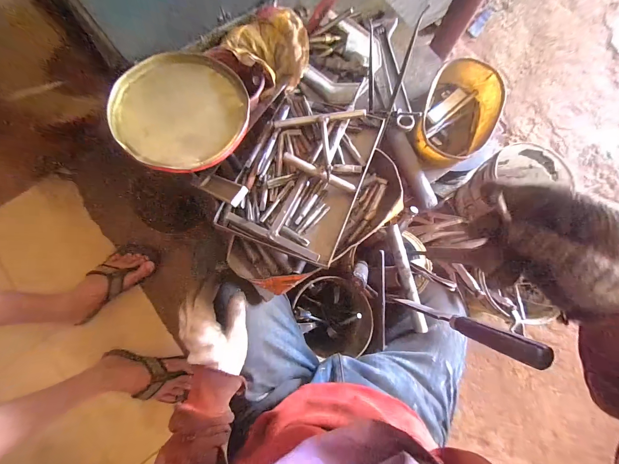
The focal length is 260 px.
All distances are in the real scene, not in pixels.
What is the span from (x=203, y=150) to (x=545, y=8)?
1261 millimetres

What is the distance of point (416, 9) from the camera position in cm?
66.7

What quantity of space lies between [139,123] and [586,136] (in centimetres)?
121.0

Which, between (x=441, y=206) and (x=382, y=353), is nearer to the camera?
(x=382, y=353)

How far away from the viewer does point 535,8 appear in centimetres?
89.2

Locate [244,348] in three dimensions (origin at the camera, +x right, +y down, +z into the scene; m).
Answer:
(-0.099, 0.177, 0.397)

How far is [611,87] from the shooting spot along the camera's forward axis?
2.694ft

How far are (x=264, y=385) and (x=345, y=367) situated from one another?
0.432 ft

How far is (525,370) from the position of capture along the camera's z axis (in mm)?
701

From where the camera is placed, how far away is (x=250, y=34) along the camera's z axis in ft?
1.378

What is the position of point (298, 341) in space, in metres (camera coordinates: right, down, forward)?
(-0.020, 0.194, 0.463)

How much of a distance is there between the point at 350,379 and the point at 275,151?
37.3 centimetres

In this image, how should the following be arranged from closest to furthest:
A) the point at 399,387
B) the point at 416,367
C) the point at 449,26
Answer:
the point at 399,387
the point at 416,367
the point at 449,26

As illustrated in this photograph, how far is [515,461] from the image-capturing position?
2.085 ft

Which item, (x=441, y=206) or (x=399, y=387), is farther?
(x=441, y=206)

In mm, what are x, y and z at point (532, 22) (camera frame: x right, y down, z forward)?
(752, -706, 888)

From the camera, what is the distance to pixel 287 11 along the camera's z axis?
0.417 meters

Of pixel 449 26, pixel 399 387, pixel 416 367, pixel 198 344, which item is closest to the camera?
pixel 198 344

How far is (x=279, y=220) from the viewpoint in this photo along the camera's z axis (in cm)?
34.3

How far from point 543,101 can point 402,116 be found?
0.752 m

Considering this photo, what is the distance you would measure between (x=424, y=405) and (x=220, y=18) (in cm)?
69.4

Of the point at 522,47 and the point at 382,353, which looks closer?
the point at 382,353

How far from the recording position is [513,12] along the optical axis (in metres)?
0.886
